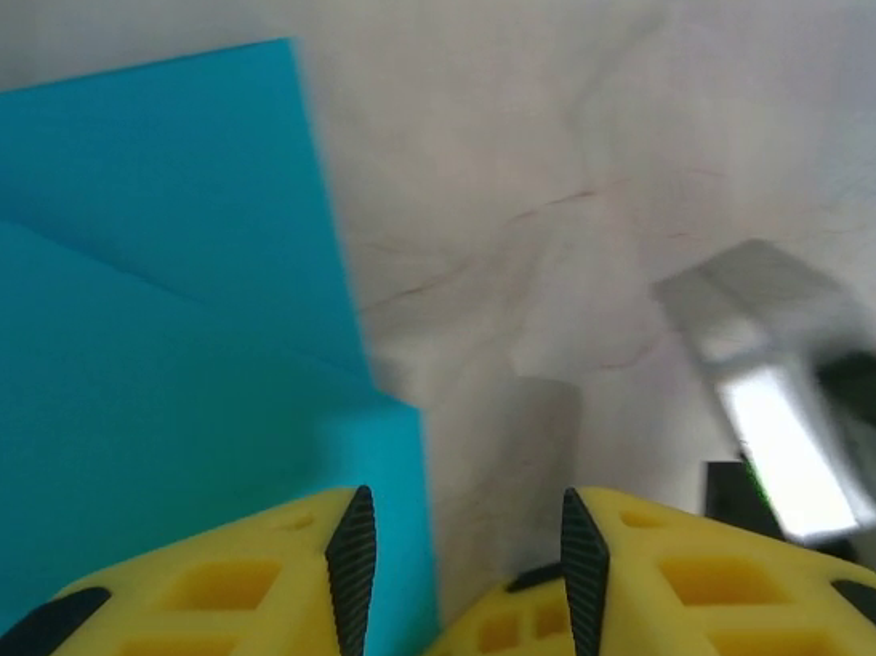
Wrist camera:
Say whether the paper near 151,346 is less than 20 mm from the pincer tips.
No
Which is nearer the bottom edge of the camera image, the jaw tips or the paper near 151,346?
The jaw tips
